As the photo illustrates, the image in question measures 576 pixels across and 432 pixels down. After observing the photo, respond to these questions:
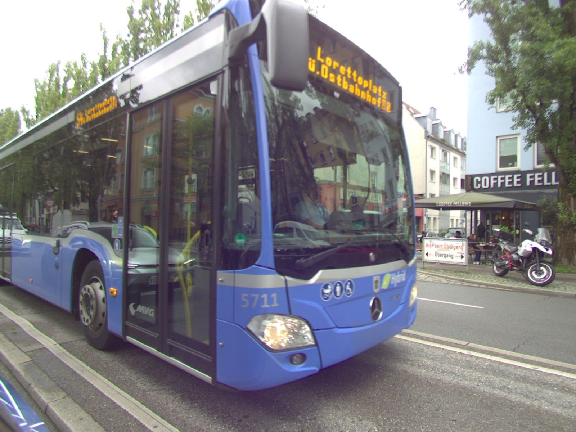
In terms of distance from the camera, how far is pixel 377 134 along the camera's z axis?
421 cm

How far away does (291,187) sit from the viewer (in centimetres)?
453

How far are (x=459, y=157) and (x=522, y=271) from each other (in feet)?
148

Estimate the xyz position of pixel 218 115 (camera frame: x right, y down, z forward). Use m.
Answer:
(-0.48, -0.67, 2.46)

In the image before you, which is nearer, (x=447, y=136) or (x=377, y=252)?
(x=377, y=252)

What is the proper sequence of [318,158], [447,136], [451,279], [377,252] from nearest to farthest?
1. [377,252]
2. [318,158]
3. [451,279]
4. [447,136]

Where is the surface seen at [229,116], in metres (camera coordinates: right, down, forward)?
(-0.40, -0.66, 2.44)

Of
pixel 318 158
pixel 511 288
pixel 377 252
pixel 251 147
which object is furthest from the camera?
pixel 511 288

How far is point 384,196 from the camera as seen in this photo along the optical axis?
4.03 m

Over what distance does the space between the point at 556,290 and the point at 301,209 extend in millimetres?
7311

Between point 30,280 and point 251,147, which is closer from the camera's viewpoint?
point 251,147

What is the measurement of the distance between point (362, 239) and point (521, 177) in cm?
1873

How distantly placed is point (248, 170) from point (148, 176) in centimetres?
105

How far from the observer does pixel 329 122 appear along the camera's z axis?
3.54 m

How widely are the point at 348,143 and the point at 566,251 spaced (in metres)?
12.4

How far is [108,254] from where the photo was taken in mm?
3507

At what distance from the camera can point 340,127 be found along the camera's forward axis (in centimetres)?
369

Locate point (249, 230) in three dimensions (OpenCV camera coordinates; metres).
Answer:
(-0.26, 0.10, 2.46)

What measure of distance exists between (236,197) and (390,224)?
220cm

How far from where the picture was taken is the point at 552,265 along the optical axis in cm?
878

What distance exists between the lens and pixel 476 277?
10151 millimetres

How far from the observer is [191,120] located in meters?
2.65

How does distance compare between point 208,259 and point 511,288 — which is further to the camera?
point 511,288
